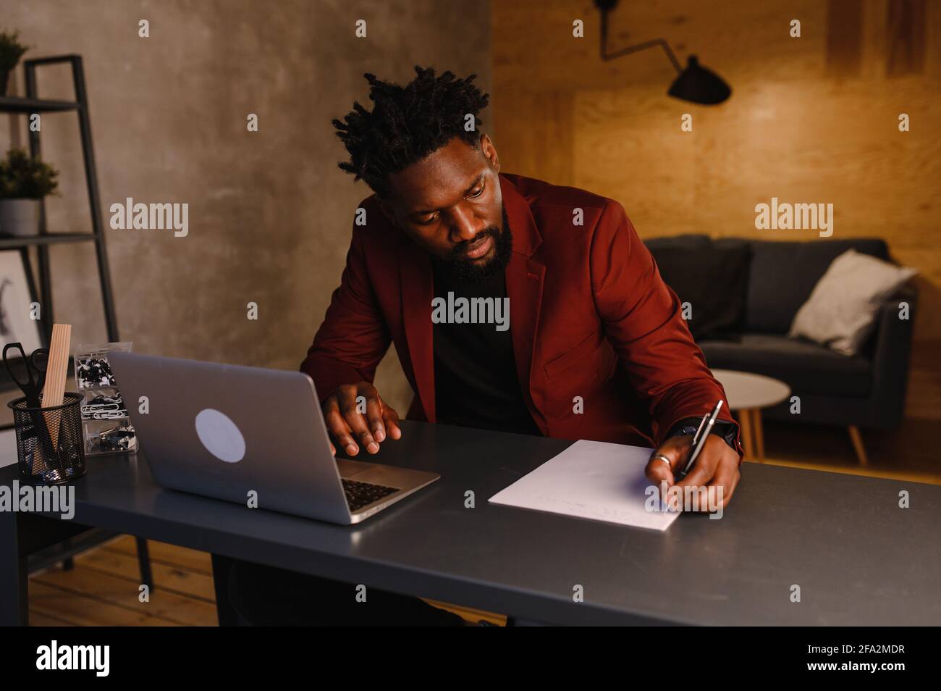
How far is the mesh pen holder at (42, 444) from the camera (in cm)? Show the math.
Opposite edges: (68, 392), (67, 482)
True size parallel to the image plane ≈ 13.2 cm
Size in the image = √((68 - 67)² + (482 - 392)²) = 90 px
Focal length ≈ 810 px
Distance = focal length · true size / size in the image = 810 · 13.2 / 90 = 118.8 cm
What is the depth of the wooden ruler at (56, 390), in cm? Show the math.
Opposite edges: (71, 325), (52, 442)
True size parallel to the image plane ≈ 17.4 cm
Size in the image = √((71 - 52)² + (442 - 325)²) = 119 px
Distance = focal length · true size / size in the image = 810 · 17.4 / 119 = 118.4 cm
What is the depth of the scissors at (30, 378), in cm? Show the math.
Opposite edges: (38, 348), (38, 407)
True size parallel to the image plane ≈ 8.7 cm
Size in the image = 407 - 348 = 59 px
Distance = focal length · true size / size in the image = 810 · 8.7 / 59 = 119.4 cm
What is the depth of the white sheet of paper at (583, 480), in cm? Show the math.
Opposite edges: (496, 493), (674, 522)
True size parallel to the image plane ≈ 25.0 cm
Size in the image = √((674 - 496)² + (522 - 493)²) = 180 px
Distance = focal length · true size / size in the image = 810 · 25.0 / 180 = 112.5 cm
